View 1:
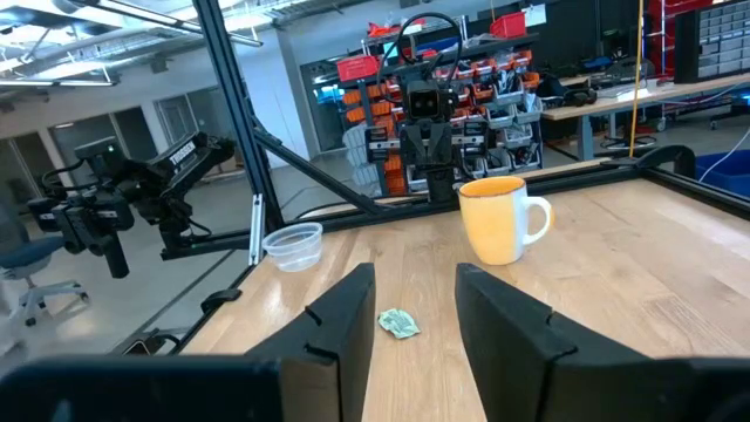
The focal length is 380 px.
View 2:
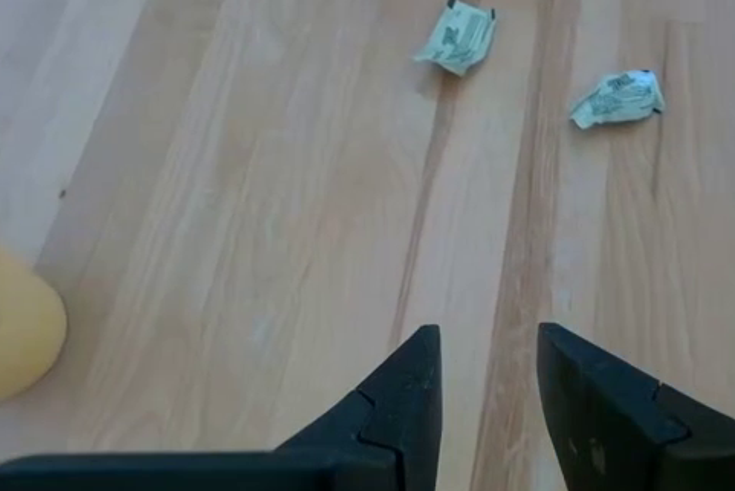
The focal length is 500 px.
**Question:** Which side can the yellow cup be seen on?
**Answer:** Left.

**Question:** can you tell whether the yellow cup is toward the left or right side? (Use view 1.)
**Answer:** Right.

